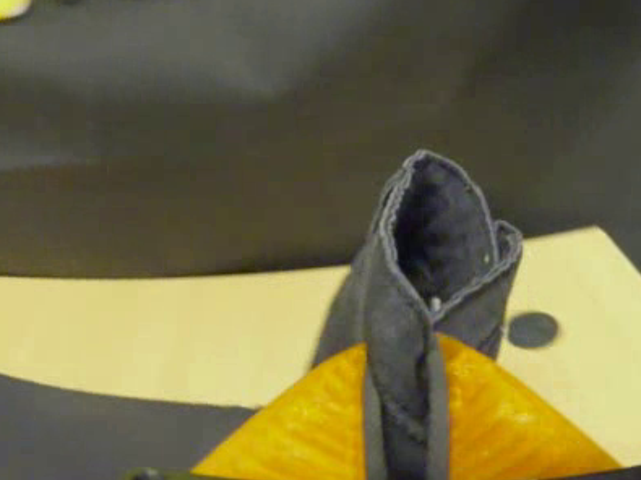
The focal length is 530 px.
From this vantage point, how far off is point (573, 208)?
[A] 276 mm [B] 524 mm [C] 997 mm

[B]

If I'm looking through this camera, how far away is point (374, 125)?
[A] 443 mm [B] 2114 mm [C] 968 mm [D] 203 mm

[A]

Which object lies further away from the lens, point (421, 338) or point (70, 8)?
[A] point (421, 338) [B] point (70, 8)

[B]

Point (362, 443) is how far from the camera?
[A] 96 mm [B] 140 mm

[A]

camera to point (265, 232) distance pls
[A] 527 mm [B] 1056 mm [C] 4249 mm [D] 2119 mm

[A]

